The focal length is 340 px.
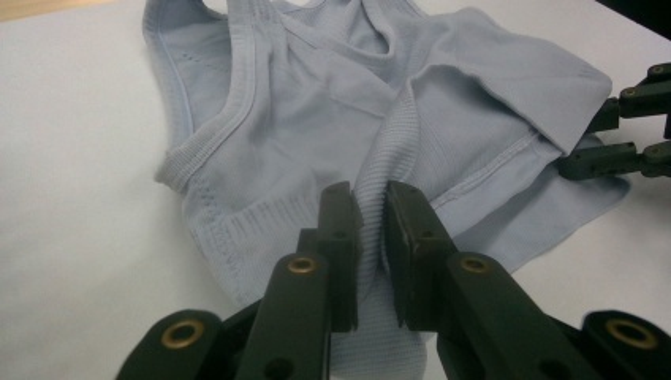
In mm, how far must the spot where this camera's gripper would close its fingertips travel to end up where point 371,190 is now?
9

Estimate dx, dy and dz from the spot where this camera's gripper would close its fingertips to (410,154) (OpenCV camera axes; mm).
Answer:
(23, -23, 37)

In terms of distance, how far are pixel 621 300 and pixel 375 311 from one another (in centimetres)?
18.1

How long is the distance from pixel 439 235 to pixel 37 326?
16.8 cm

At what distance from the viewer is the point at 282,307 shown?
61 millimetres

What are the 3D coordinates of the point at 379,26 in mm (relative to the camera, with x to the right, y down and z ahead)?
(33, -126, 263)

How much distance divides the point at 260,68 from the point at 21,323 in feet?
0.54

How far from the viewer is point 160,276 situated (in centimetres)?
16.2

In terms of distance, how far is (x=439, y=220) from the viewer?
3.38 inches

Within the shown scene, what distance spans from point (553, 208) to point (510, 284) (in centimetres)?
18.7

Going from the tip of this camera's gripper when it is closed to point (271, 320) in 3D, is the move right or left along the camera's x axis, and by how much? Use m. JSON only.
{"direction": "left", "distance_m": 0.020}

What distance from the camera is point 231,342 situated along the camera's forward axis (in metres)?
0.06

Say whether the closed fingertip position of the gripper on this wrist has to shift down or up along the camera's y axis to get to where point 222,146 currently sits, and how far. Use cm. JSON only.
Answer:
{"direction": "up", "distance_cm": 2.8}

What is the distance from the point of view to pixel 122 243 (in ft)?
0.55

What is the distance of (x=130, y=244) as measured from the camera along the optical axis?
167 millimetres

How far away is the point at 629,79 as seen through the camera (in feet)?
1.06

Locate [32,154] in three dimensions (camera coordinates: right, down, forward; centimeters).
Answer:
(-16.5, -2.0, 18.5)

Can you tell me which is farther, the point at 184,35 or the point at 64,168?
the point at 184,35

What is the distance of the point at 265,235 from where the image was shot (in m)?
0.15

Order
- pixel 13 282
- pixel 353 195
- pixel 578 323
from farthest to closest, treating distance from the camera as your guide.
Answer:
pixel 578 323 → pixel 13 282 → pixel 353 195

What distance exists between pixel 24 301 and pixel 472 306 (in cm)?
18.2

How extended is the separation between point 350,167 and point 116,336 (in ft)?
0.43

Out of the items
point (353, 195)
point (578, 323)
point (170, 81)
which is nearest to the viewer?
point (353, 195)

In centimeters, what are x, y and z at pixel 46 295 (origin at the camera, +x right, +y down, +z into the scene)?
(-12.6, 4.6, 14.9)

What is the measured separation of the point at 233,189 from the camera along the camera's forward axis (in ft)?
0.54

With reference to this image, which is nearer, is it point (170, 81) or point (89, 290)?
point (89, 290)
